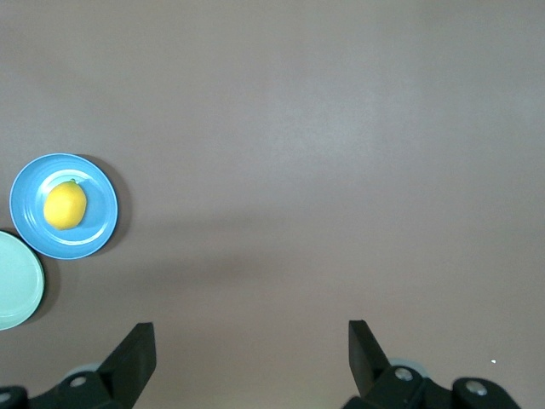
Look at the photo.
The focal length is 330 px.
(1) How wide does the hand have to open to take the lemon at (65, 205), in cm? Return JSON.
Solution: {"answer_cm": 8.0}
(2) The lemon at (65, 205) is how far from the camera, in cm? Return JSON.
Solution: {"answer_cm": 56.3}
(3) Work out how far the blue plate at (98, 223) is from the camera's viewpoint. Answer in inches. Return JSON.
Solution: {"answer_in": 24.4}
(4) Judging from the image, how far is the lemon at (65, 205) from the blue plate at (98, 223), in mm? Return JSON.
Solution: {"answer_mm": 72}
